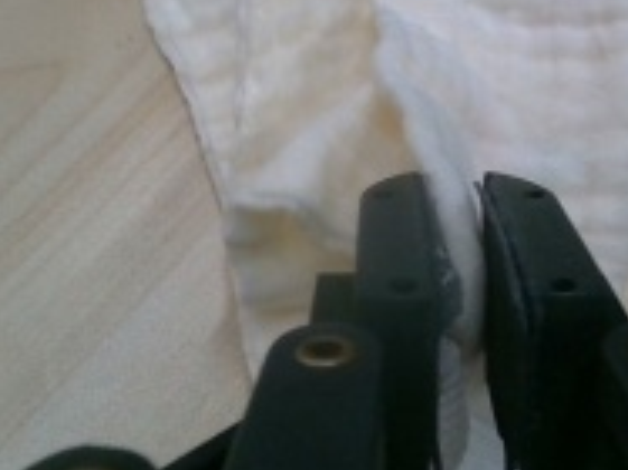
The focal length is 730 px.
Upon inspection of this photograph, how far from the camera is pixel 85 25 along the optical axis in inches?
6.26

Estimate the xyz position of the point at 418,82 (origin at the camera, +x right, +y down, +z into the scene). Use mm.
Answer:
(16, -24, 110)

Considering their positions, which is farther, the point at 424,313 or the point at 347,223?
the point at 347,223

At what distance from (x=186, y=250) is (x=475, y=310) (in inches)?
2.59

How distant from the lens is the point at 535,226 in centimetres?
8.4

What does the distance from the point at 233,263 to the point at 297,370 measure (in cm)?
6.2

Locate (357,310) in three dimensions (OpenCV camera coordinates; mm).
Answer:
(5, 8, 76)

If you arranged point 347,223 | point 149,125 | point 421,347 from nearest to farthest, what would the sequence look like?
point 421,347, point 347,223, point 149,125

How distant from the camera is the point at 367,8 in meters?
0.130

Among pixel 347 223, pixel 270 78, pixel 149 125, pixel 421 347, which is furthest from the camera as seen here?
pixel 149 125

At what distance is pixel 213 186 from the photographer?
0.146 metres

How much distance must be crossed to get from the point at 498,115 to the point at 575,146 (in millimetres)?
14

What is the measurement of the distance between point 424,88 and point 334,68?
0.020 metres

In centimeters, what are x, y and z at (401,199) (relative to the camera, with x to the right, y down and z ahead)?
(1.1, -0.5, 9.2)

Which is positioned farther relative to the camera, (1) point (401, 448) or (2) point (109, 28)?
(2) point (109, 28)

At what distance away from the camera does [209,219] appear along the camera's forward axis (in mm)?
143

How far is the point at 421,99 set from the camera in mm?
106

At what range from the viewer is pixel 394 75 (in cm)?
10.6

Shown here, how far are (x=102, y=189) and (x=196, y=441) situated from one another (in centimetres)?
5.1

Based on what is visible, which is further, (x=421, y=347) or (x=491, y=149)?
(x=491, y=149)

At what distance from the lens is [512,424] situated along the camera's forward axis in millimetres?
77

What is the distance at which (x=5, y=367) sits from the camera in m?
0.124
